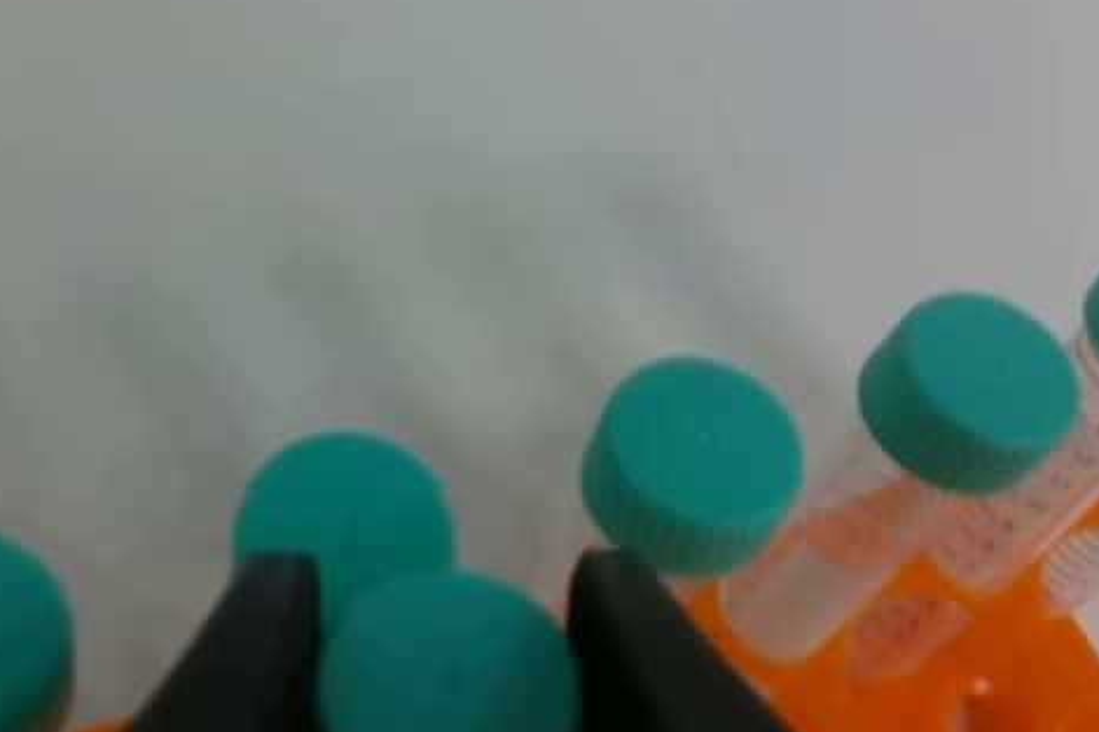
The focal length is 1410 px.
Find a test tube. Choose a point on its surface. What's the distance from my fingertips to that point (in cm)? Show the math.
Where the fingertips would meet: at (446, 655), depth: about 12.4 cm
Test tube: at (443, 672), depth: about 10.6 cm
Ahead = object depth - fingertip depth = 10.6 - 12.4 = -1.8 cm
Right of the fingertips: about -0.1 cm
Down from the fingertips: about -0.3 cm
Distance = sqrt(ahead^2 + right^2 + down^2) = sqrt((-1.8)^2 + (-0.1)^2 + (-0.3)^2) = 1.8 cm
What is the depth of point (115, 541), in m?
0.24
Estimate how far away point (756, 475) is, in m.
0.13
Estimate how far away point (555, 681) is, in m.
0.11
